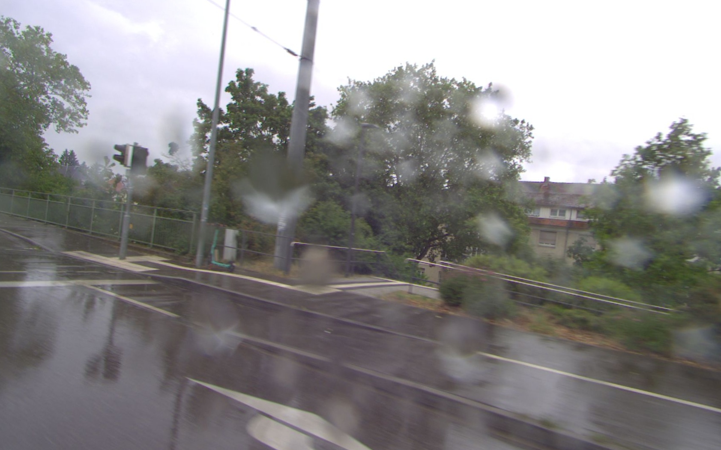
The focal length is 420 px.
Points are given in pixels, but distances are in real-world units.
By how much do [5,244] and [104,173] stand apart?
6528mm

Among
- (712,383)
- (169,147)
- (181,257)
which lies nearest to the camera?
(712,383)

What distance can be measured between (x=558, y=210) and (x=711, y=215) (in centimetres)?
3900

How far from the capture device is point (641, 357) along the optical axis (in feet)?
22.0

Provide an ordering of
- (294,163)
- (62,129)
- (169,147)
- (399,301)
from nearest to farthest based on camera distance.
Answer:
(399,301) < (294,163) < (169,147) < (62,129)

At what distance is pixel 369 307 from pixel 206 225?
629cm

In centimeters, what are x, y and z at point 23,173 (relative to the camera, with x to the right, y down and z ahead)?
(-2514, -373, 3193)

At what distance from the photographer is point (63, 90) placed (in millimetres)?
32957

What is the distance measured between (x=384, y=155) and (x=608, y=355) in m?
25.6

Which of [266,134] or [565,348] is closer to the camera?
[565,348]

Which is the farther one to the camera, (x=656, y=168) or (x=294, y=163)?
(x=656, y=168)

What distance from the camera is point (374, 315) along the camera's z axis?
7592 mm

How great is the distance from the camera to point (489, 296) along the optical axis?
8.15 metres

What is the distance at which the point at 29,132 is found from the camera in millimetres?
29489

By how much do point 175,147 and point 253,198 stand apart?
8.93m

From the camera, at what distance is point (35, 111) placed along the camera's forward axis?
3007 centimetres

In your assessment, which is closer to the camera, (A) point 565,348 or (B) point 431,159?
(A) point 565,348

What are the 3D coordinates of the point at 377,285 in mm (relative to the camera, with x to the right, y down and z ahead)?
(462, 1649, 11801)

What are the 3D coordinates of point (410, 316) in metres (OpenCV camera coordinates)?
(0.93, 1.64, 7.77)

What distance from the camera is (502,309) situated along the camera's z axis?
815 cm

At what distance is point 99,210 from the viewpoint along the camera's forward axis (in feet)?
52.7

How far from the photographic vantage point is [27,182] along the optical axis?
32202 millimetres

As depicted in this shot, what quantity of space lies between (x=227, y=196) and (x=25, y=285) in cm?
657
